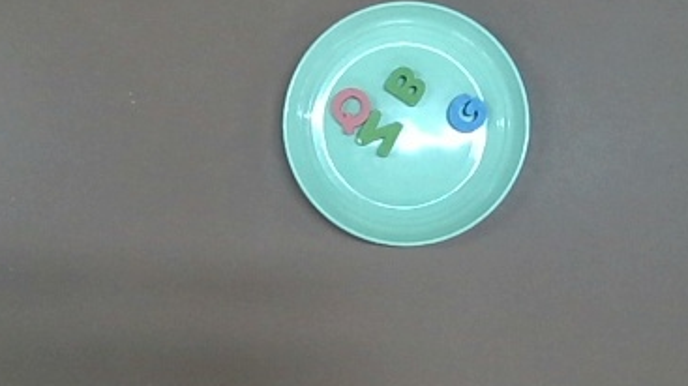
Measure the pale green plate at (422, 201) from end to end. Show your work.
Real size ~ 19.9 cm
Edge pixels: (282, 124), (529, 124)
Apparent size = 529 - 282 = 247 px
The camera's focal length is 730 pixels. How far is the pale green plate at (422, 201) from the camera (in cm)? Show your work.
Distance from the camera = focal length * real size / apparent size = 730 * 19.9 / 247 = 58.8 cm
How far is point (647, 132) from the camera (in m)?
0.595
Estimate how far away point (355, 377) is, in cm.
61.1
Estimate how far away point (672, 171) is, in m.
0.593
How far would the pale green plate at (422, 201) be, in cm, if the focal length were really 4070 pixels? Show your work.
Distance from the camera = focal length * real size / apparent size = 4070 * 19.9 / 247 = 327.9 cm
